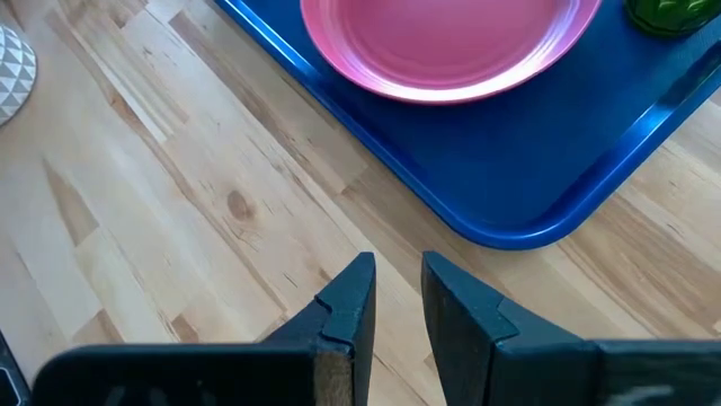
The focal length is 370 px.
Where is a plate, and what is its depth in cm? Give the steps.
Location: (429, 51)
Opposite edges: (320, 51), (564, 51)
Span in pixels = 564 - 320 = 244 px
Physical span ≈ 19.0 cm
Depth = focal length × physical span / span in pixels = 370 × 19.0 / 244 = 28.8 cm
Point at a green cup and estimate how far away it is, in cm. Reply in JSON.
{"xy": [667, 17], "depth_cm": 28.0}
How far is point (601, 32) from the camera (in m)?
0.307
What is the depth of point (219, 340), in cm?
30.9
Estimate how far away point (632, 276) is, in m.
0.265
